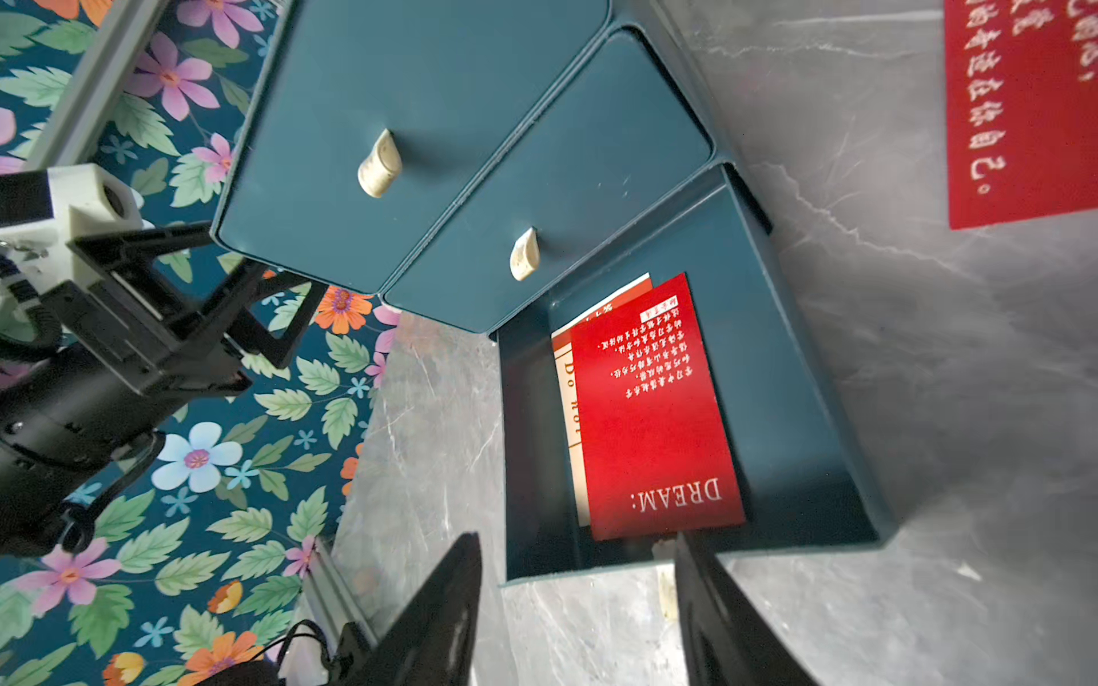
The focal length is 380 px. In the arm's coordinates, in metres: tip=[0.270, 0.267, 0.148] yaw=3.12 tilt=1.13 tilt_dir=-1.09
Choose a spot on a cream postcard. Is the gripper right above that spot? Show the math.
Cream postcard: at (571, 416)
Spot straight below the gripper: (769, 549)
Gap right in the image ≈ -0.122 m
Gap up in the image ≈ 0.081 m
Image right, in the arm's axes = (cos(yaw), sin(yaw)) = (cos(3.12), sin(3.12)) = (-1.000, 0.022)
Image up, in the arm's axes = (-sin(yaw), cos(yaw)) = (-0.022, -1.000)
Move = gap right × image right + gap up × image up = -0.122 × (-1.000, 0.022) + 0.081 × (-0.022, -1.000) = (0.120, -0.084) m
Goal = tip + move = (0.270, 0.267) + (0.120, -0.084) = (0.390, 0.183) m
Distance to move = √(0.120² + (-0.084)²) = 0.146 m
Lined up (within 0.02 m)? 0.146 ≥ 0.02, so no
